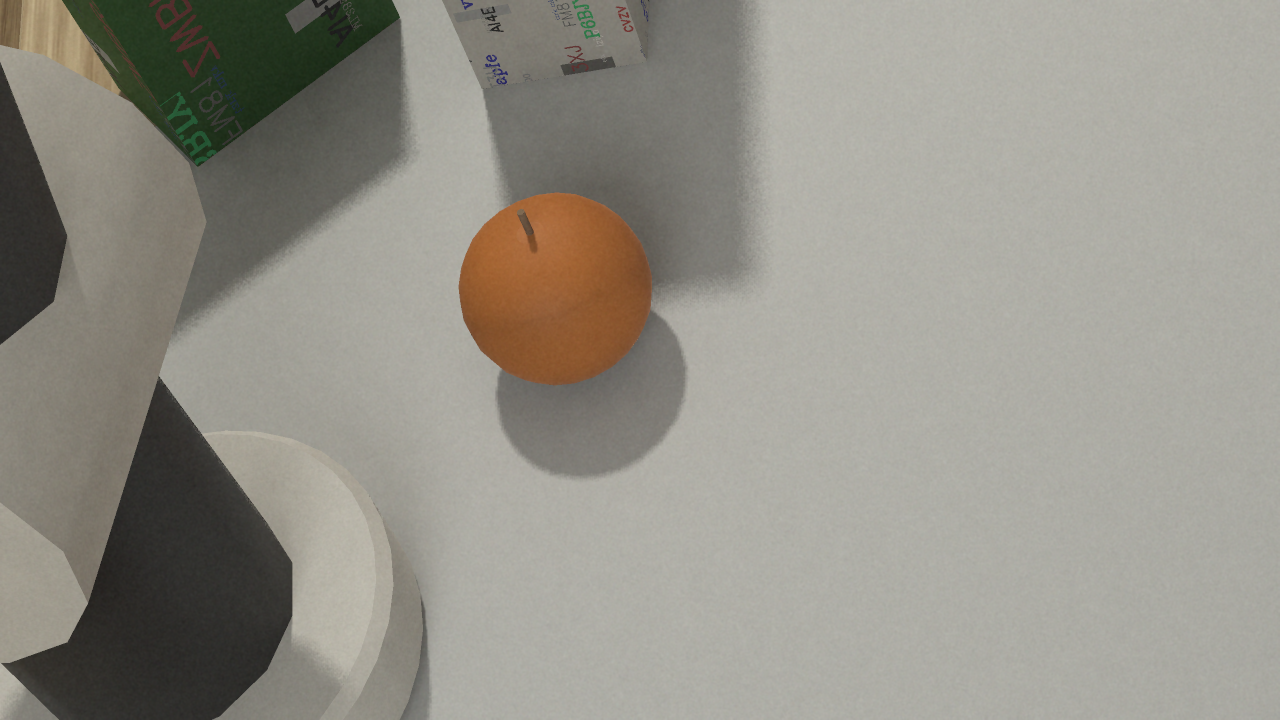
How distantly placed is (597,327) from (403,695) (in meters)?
0.129

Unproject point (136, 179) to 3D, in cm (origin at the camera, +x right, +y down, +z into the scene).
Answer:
(-12.7, -4.6, 52.7)

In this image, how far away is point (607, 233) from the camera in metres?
0.661

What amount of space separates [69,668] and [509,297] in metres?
0.175

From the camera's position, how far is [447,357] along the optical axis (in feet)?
2.343

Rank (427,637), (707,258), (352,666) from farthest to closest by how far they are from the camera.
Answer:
1. (707,258)
2. (427,637)
3. (352,666)

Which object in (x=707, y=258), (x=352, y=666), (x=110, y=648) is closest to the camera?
(x=110, y=648)

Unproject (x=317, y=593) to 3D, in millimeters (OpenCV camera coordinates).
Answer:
(-97, 70, 625)

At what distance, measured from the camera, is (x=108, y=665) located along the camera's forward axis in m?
0.574

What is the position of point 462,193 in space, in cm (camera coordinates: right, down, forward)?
(-6.5, -6.1, 75.9)

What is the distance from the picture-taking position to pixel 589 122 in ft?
2.507

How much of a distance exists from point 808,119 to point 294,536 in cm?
23.7

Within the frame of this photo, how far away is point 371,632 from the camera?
61.3cm

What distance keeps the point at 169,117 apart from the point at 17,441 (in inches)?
12.98

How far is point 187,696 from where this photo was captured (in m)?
0.595

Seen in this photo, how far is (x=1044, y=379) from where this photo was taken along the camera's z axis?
64.7 centimetres

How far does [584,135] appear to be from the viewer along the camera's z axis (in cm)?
76.1

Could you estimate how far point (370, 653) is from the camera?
0.610 m

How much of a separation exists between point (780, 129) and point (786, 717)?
9.07 inches

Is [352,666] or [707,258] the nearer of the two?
[352,666]

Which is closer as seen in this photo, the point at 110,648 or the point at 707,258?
the point at 110,648

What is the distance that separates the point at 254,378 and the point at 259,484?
8.3 cm
